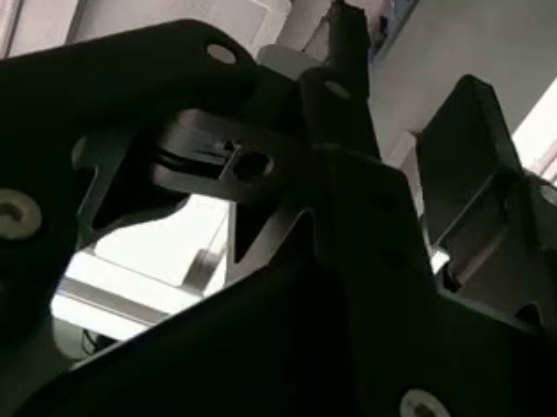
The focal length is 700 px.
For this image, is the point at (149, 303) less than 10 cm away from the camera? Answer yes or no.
no
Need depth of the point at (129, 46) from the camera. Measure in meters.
roughly 0.105 m
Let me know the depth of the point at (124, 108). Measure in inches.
roughly 3.7 in
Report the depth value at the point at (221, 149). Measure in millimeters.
roughly 107 mm
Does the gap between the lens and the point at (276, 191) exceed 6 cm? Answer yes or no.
yes
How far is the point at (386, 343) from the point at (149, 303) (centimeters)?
roughly 19.5 cm
